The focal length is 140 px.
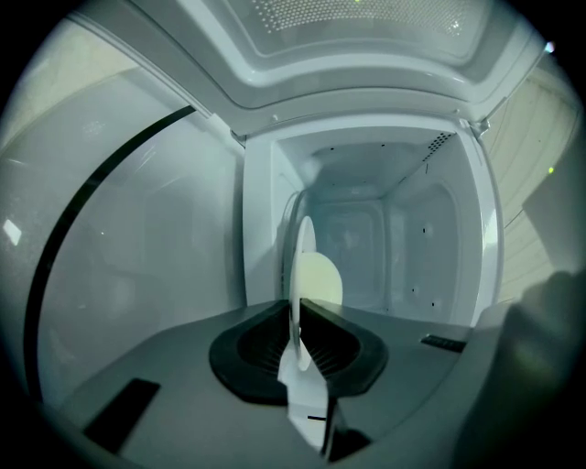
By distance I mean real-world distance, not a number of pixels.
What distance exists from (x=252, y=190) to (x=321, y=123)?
78mm

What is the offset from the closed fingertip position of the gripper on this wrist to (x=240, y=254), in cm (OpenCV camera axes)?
(-6.1, -3.0, 2.3)

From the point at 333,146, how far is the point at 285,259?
11.9 cm

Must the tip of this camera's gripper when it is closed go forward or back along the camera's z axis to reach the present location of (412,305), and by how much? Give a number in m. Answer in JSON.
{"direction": "forward", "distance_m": 0.060}

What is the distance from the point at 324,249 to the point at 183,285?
0.301 m

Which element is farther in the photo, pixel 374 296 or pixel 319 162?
pixel 374 296

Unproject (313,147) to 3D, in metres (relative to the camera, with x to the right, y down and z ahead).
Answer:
(0.019, -0.080, 0.120)

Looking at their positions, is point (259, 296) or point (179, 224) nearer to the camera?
point (179, 224)

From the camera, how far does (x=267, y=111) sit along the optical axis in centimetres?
8.1

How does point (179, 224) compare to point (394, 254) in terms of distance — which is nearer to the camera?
point (179, 224)

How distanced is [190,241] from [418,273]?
0.280 meters

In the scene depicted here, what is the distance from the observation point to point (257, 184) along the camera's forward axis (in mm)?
110

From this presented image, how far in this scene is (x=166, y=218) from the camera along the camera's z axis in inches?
2.63

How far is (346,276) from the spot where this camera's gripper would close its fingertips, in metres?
0.253

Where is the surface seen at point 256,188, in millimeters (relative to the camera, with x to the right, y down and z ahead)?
(-30, -35, 110)

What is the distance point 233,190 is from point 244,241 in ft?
0.178

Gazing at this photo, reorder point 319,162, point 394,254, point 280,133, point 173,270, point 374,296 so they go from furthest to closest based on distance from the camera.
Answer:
point 374,296, point 394,254, point 319,162, point 280,133, point 173,270

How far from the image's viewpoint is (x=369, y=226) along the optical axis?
0.302m

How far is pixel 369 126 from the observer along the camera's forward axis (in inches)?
3.31

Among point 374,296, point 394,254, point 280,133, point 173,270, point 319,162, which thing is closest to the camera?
point 173,270

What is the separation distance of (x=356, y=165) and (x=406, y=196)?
0.327ft

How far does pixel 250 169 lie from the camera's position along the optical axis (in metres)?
0.112

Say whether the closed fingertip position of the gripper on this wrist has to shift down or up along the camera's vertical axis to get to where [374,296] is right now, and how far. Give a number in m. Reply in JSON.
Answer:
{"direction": "down", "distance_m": 0.110}

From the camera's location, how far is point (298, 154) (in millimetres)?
133

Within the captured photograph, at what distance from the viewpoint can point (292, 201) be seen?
0.157 m

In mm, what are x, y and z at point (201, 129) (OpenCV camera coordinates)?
(-75, -83, 86)

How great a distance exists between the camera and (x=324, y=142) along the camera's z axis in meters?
0.111
